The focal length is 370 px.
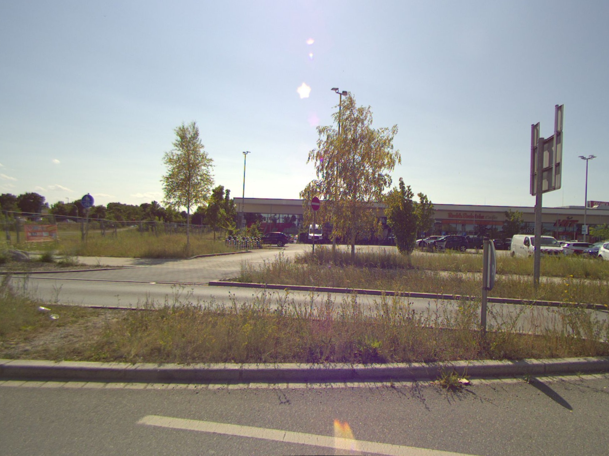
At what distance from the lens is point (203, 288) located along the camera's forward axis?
912cm

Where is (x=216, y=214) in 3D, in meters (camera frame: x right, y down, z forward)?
(-7.93, -1.13, 34.42)

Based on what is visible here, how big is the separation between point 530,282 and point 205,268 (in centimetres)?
992

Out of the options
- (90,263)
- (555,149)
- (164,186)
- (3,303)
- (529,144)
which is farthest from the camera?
(164,186)

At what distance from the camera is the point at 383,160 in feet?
57.4

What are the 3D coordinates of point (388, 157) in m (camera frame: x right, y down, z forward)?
(3.93, -3.15, 17.36)

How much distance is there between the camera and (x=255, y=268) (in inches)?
463

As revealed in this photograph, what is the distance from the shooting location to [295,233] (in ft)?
173

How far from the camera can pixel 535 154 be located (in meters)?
10.0

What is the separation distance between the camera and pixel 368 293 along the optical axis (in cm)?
904

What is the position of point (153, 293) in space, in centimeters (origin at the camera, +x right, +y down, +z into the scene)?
(-319, 134, 818)

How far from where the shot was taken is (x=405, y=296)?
8.74 meters

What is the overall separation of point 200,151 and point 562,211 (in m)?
62.8

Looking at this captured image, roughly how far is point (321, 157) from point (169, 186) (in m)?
7.79

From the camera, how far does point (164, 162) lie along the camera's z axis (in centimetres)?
2038

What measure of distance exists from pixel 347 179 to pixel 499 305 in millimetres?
9520

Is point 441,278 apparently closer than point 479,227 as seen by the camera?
Yes

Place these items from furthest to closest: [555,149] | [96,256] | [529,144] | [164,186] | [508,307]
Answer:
[164,186] > [96,256] > [529,144] > [555,149] > [508,307]

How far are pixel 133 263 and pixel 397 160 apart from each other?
497 inches

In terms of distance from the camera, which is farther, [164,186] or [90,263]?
[164,186]

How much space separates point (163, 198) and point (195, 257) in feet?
17.0

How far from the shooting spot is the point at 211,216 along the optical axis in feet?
112

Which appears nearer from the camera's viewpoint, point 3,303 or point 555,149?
point 3,303
